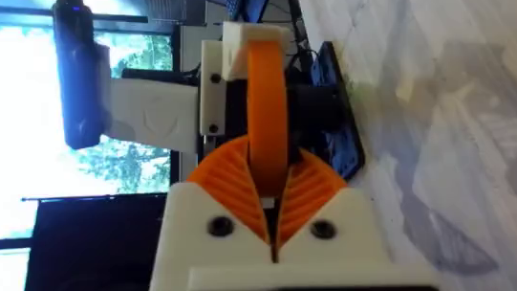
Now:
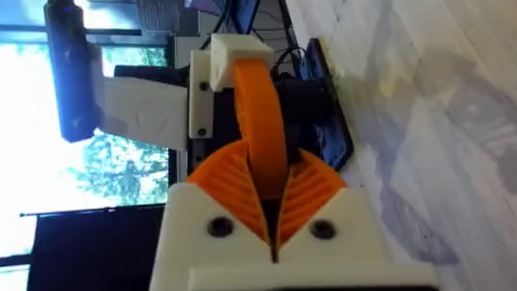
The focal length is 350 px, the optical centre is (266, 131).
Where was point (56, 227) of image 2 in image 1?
[57, 213]
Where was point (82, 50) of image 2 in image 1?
[89, 50]
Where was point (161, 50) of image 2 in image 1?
[167, 37]
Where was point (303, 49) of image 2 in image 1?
[315, 52]
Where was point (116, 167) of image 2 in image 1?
[117, 151]
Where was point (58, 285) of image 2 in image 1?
[58, 271]
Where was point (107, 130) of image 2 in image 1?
[113, 135]
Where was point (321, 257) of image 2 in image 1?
on the gripper
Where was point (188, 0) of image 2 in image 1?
out of view
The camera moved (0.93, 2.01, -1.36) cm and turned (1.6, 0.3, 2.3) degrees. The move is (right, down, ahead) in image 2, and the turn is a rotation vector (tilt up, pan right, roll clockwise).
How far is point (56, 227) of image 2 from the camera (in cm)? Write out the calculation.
Match in image 1: (57, 213)
Lens distortion: small
Corrected for the turn = (57, 213) rotated by (-1.6, -0.3, -2.3) degrees = (57, 232)
Disparity in y = 232 - 227 = 5 px, too small to triangulate
Depth by eye ≈ 168.0 cm
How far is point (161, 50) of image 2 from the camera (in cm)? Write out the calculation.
Match in image 1: (167, 37)
Lens distortion: small
Corrected for the turn = (167, 37) rotated by (-1.6, -0.3, -2.3) degrees = (162, 51)
Disparity in x = 162 - 161 = 1 px, too small to triangulate
Depth by eye ≈ 313.3 cm
